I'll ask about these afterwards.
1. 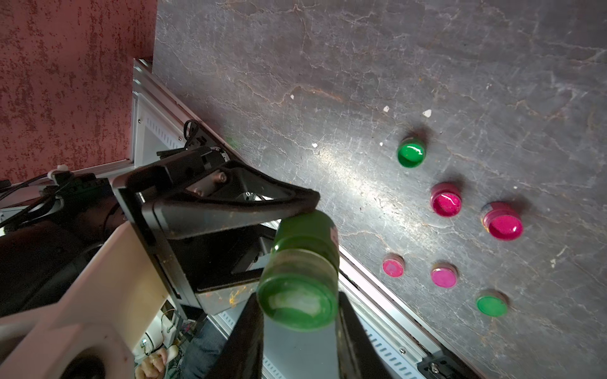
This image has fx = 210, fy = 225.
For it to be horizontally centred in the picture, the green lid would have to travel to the left.
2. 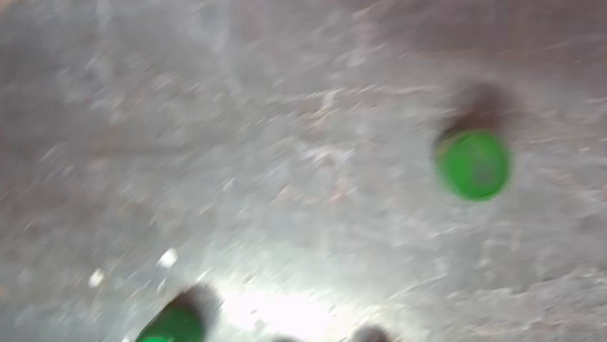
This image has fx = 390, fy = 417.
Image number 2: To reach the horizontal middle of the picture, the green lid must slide left.
